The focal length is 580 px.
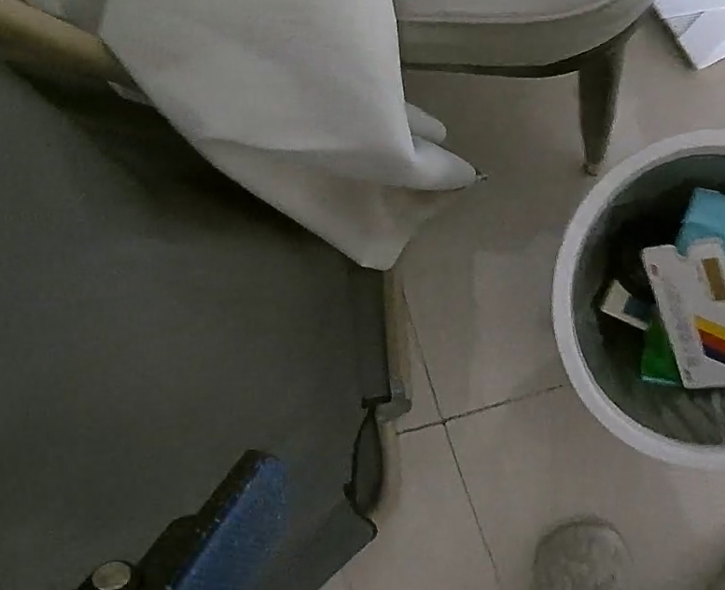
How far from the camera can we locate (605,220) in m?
0.388

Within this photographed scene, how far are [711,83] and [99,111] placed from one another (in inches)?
24.94

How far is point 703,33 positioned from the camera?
1.783 feet

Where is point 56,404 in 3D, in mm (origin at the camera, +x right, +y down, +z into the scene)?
(-163, 55, 266)

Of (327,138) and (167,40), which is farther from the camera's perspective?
(327,138)

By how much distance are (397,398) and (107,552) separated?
0.435 m

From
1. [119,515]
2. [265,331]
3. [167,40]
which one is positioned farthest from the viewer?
[265,331]

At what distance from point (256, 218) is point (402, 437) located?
1.165 ft

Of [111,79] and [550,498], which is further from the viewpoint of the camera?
[550,498]

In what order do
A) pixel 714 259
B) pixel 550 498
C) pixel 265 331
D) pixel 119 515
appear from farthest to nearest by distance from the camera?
pixel 550 498 > pixel 265 331 > pixel 714 259 > pixel 119 515

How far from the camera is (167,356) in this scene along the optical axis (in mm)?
349

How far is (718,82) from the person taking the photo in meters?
0.552

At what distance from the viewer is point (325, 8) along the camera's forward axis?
0.771 feet

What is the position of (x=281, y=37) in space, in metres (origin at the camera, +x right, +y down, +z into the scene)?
(-0.044, -0.118, 0.251)

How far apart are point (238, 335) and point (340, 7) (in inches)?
10.08

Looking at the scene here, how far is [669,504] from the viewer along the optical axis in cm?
57.2

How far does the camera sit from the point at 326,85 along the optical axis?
10.81 inches

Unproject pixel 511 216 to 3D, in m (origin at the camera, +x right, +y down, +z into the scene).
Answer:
(0.170, -0.091, 0.641)

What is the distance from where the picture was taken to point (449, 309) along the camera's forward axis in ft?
2.188

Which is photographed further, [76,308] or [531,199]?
[531,199]

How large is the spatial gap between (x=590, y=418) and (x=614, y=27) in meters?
0.481

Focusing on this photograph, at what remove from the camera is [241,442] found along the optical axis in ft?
1.360

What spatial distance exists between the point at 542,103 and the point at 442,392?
0.364m
